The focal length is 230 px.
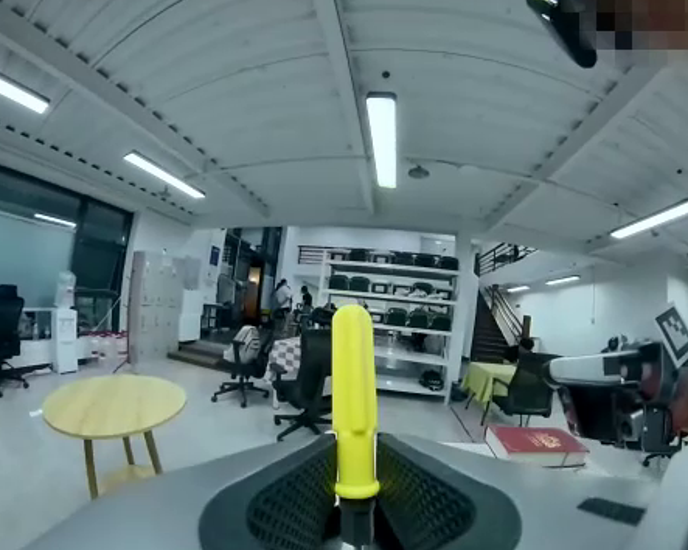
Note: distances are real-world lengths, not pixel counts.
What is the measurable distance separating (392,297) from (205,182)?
10.718ft

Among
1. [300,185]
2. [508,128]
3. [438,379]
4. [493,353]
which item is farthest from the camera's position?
[493,353]

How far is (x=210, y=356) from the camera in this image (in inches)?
144.79

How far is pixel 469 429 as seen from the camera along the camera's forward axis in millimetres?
2048

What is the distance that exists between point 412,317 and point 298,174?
2.543m

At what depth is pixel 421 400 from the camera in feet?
9.601

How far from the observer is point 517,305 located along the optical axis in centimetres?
590.8

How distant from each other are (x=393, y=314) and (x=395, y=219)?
5.208 feet

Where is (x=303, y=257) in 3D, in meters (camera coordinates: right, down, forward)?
(-0.945, -0.430, 5.530)

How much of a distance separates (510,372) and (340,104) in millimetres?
3195

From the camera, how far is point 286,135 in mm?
2395

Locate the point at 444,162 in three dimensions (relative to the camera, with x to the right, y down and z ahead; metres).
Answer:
(1.021, -1.199, 2.269)

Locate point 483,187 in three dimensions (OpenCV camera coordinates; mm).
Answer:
(1748, -1176, 2704)

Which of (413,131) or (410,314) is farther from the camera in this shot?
(410,314)

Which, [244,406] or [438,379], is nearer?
[244,406]

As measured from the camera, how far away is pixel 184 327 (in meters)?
4.060

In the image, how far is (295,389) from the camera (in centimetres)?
164.8

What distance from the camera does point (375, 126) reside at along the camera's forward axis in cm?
169.6

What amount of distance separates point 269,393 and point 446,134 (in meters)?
3.515

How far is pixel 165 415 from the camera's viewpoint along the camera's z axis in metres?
0.641

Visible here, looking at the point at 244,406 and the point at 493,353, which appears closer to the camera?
the point at 244,406

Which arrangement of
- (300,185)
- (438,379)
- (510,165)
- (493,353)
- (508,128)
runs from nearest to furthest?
1. (508,128)
2. (510,165)
3. (438,379)
4. (300,185)
5. (493,353)

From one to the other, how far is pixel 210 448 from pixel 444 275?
11.473ft
